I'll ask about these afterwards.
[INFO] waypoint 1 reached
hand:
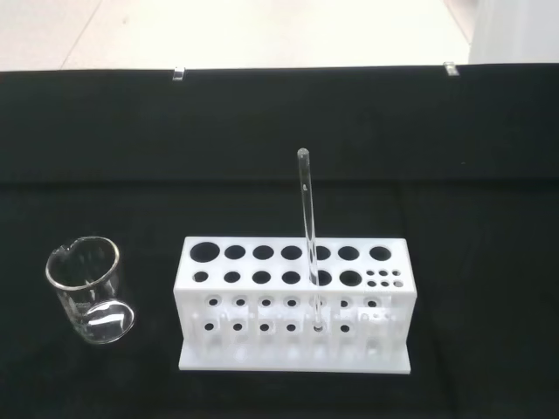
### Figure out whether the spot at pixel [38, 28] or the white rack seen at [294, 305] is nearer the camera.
the white rack seen at [294, 305]

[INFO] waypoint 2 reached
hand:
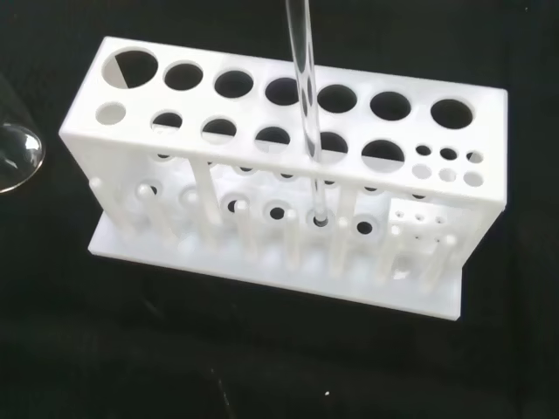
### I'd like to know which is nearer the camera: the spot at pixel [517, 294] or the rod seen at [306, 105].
the rod seen at [306, 105]

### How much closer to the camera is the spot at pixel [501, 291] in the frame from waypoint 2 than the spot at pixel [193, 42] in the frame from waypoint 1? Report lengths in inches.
78.4in

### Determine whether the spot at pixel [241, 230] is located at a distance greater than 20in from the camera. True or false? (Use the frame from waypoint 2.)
false

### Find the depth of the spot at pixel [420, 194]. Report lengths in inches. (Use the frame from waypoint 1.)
28.8in

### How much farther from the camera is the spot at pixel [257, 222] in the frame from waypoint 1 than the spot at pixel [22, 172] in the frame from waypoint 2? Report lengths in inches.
12.9in

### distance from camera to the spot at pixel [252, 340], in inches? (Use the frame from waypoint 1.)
20.9in

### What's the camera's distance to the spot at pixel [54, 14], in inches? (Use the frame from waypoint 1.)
99.3in

